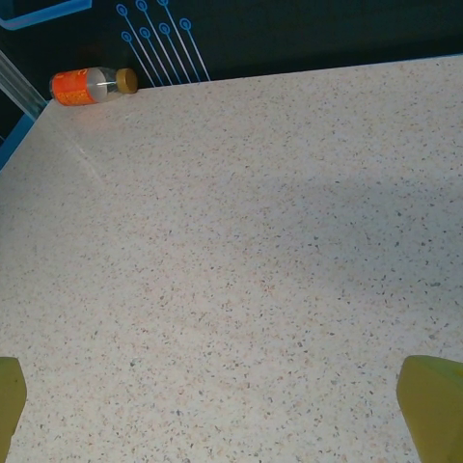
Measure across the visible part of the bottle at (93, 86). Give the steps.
Physical span ≈ 5.7 cm
Endpoints: (91, 67), (96, 102)
Apparent span = √((96 - 91)² + (102 - 67)²) = 35 px
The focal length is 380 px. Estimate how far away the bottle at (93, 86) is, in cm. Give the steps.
Distance from the camera = focal length × physical span / apparent span = 380 × 5.7 / 35 = 61.9 cm
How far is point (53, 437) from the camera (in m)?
0.37
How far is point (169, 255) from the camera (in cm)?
43.2
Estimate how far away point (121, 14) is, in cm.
55.4
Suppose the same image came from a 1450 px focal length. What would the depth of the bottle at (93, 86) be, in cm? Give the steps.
Distance from the camera = focal length × physical span / apparent span = 1450 × 5.7 / 35 = 236.1 cm
